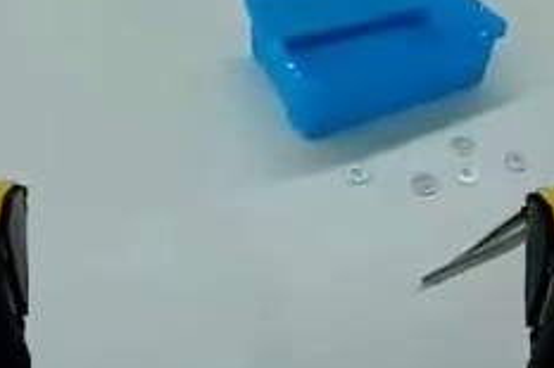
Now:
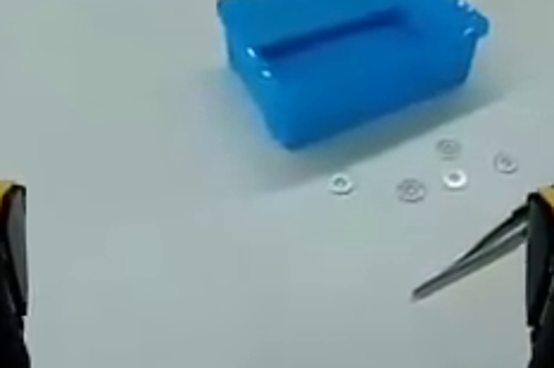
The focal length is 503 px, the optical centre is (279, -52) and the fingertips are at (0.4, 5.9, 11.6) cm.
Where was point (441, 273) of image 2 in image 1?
[449, 263]
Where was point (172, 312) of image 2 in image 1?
[183, 295]
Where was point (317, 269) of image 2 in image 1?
[329, 256]
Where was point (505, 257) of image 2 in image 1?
[507, 254]
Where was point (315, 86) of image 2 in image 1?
[335, 80]
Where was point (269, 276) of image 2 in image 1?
[282, 262]
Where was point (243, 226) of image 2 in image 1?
[259, 212]
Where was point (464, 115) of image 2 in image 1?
[479, 113]
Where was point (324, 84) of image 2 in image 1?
[345, 78]
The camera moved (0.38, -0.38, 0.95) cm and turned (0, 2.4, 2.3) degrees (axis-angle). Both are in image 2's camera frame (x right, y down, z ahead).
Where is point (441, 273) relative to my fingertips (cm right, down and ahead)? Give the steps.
In image 1: (449, 263)
Lens distortion: too large to triangulate
Estimated depth ≈ 21.7 cm
Right of the camera ≈ 8.6 cm
Down from the camera ≈ 17.3 cm
From the fingertips = (right, down, depth) − fingertips = (8.6, 17.3, 21.7) − (0.4, 5.9, 11.6) = (8.2, 11.4, 10.1) cm
Is that point where the fingertips would close? no
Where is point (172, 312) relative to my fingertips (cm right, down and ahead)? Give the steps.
In image 1: (183, 295)
Lens distortion: too large to triangulate
Estimated depth ≈ 20.1 cm
Right of the camera ≈ -5.4 cm
Down from the camera ≈ 18.4 cm
From the fingertips = (right, down, depth) − fingertips = (-5.4, 18.4, 20.1) − (0.4, 5.9, 11.6) = (-5.8, 12.5, 8.5) cm
Is that point where the fingertips would close? no
